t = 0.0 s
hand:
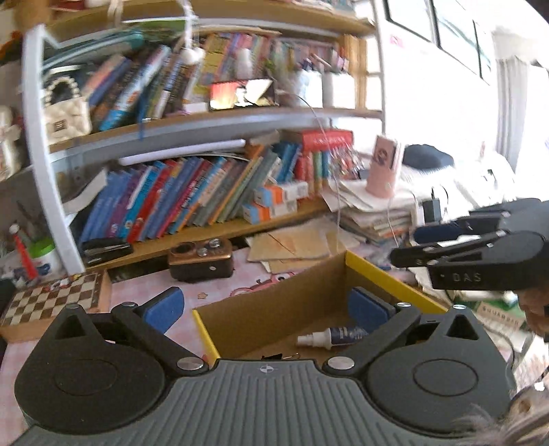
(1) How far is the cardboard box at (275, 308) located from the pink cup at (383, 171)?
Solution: Straight line: 483 mm.
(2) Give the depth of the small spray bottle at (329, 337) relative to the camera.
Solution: Looks like 326 mm.
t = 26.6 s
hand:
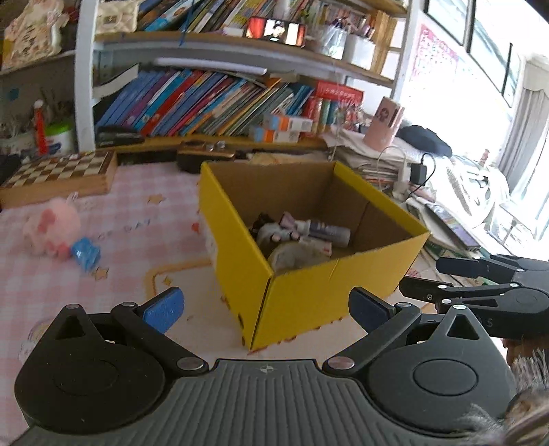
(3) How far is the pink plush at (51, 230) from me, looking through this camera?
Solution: 263 mm or so.
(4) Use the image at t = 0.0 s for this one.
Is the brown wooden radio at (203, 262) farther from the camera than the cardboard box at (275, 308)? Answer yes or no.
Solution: Yes.
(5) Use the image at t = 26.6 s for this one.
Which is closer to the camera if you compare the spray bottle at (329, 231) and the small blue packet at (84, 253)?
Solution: That's the small blue packet.
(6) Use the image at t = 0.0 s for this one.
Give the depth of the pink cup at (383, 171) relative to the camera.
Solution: About 614 mm from the camera.
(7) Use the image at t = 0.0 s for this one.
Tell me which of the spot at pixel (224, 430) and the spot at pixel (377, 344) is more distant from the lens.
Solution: The spot at pixel (377, 344), it's more distant.
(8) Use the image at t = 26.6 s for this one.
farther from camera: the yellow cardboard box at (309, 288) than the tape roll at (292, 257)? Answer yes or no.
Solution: No.
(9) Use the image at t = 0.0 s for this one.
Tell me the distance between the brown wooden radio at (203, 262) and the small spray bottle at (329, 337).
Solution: It comes to 284 mm.
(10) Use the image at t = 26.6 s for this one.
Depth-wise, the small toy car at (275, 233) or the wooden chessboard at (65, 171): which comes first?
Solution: The small toy car is in front.
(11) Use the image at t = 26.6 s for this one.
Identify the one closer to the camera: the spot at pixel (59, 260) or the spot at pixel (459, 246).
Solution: That's the spot at pixel (59, 260).
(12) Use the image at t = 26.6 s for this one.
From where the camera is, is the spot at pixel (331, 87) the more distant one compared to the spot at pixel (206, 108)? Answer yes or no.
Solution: Yes.
